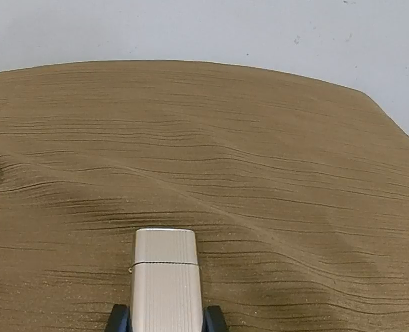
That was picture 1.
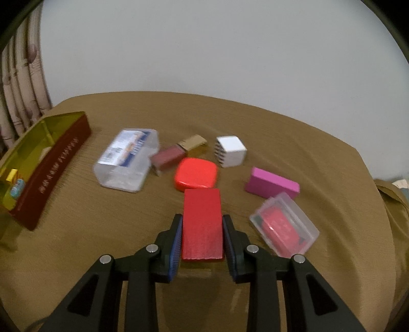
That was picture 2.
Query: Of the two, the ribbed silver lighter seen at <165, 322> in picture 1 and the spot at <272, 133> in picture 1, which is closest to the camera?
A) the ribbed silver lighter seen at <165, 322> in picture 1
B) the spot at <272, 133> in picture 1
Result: A
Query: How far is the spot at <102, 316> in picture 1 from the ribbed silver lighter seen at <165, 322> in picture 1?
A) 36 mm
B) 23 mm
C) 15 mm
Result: A
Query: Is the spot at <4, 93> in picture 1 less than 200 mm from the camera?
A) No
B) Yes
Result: A
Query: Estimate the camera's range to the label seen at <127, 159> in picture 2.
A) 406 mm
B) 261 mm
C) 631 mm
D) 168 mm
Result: D
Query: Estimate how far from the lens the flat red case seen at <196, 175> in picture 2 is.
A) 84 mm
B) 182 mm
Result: B
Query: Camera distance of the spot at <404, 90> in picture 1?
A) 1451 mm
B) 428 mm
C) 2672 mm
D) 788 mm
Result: B
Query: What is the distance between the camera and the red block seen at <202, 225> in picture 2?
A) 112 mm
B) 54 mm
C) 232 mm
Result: A
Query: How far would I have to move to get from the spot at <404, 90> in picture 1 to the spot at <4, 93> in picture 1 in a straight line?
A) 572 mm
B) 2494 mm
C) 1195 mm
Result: A
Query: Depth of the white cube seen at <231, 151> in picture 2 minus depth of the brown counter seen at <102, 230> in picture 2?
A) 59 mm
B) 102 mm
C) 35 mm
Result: A
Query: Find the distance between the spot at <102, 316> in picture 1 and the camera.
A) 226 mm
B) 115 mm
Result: B
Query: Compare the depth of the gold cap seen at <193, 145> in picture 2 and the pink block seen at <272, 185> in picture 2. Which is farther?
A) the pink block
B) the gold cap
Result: B
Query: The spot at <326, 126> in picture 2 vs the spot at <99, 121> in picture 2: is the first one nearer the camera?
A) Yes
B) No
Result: B
